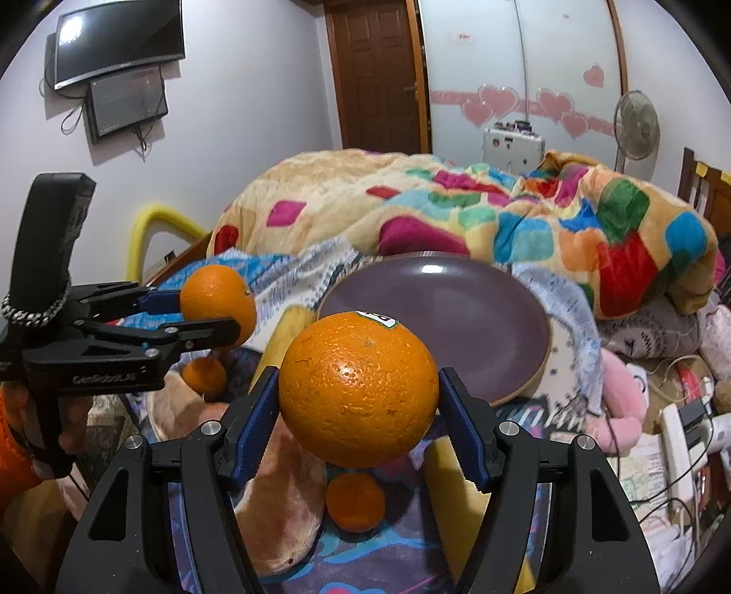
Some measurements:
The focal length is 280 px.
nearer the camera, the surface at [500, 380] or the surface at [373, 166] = The surface at [500, 380]
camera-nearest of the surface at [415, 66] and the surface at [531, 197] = The surface at [531, 197]
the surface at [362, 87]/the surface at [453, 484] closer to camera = The surface at [453, 484]
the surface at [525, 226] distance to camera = 18 inches
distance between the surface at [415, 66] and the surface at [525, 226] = 68 inches
